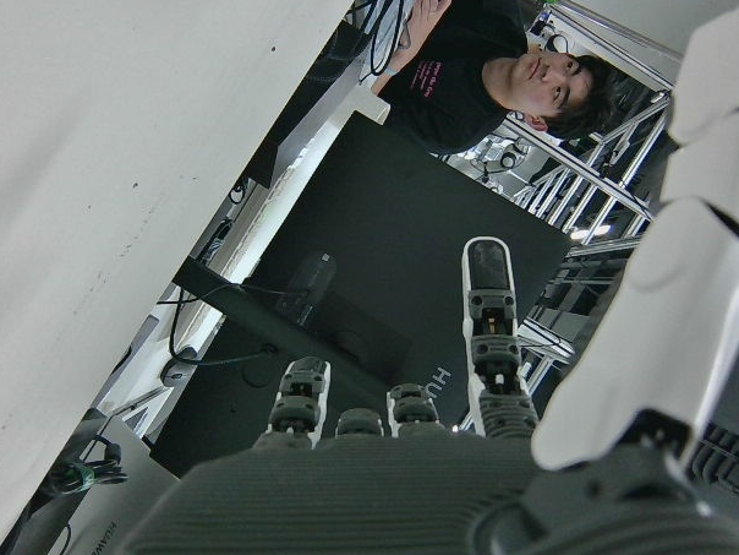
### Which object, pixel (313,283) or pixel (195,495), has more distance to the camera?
pixel (313,283)

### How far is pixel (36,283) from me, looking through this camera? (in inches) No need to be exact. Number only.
12

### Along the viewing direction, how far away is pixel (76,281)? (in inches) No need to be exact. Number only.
14

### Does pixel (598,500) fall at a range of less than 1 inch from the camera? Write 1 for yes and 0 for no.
0

